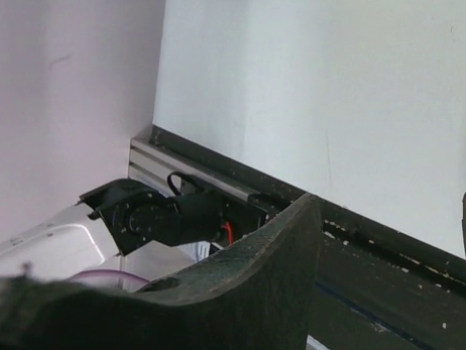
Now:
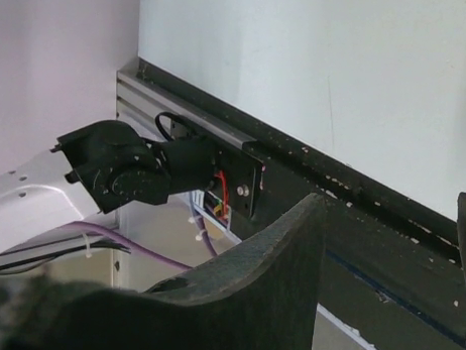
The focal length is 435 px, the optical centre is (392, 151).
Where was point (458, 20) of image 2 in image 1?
[433, 76]
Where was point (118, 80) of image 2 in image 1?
[132, 146]
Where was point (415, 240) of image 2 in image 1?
[405, 269]
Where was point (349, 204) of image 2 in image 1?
[346, 242]
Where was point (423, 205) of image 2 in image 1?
[413, 237]
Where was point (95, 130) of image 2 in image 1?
[112, 184]
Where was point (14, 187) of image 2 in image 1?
[43, 231]
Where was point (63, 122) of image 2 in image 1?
[82, 185]
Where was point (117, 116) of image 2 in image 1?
[130, 178]
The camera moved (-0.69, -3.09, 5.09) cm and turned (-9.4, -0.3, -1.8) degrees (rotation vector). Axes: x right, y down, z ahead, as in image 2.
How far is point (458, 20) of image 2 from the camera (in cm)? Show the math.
In image 1: (433, 76)
Lens distortion: small
With the camera's turn undone = (433, 76) rotated by (9.4, 0.3, 1.8) degrees = (441, 1)
Parallax in y = 1 - 20 = -19 px
Pixels from centre = 1 - 151 = -150 px
Depth = (focal length · move down - pixels from centre · move ahead) / parallax = (435 · (-3.09) - (-150) · 5.09) / (-19) = (-1344.15 - (-763.5)) / (-19) = -580.65 / (-19) = 30.6 cm
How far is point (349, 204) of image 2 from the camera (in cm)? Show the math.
In image 1: (346, 242)
Lens distortion: small
With the camera's turn undone = (346, 242) rotated by (9.4, 0.3, 1.8) degrees = (348, 168)
Parallax in y = 168 - 204 = -36 px
Pixels from centre = 168 - 151 = 17 px
Depth = (focal length · move down - pixels from centre · move ahead) / parallax = (435 · (-3.09) - 17 · 5.09) / (-36) = (-1344.15 - 86.53) / (-36) = -1430.68 / (-36) = 39.7 cm
